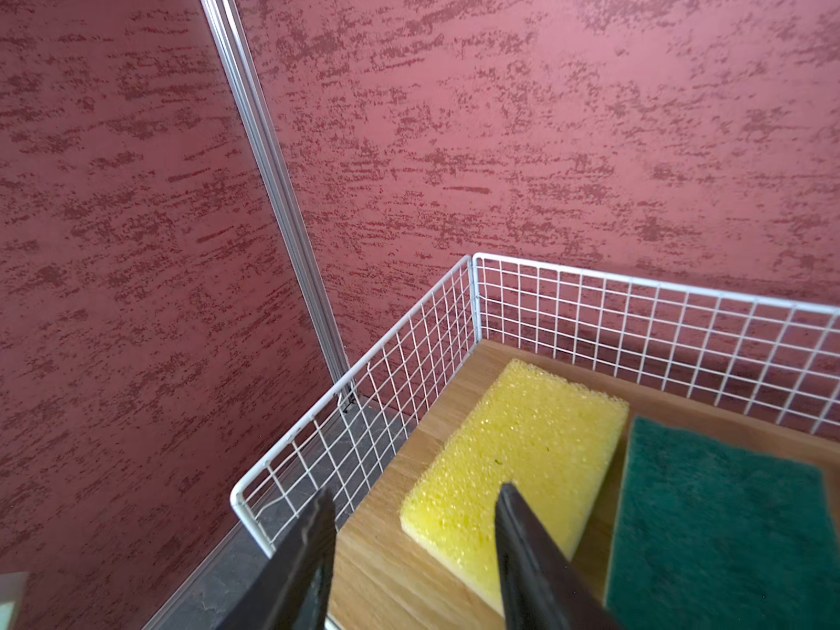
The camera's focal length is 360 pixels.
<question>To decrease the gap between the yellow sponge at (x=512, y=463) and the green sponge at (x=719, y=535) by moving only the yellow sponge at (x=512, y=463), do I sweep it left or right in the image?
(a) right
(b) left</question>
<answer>a</answer>
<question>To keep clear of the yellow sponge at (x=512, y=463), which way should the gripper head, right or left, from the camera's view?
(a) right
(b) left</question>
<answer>b</answer>
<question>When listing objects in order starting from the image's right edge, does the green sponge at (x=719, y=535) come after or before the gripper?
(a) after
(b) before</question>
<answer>b</answer>
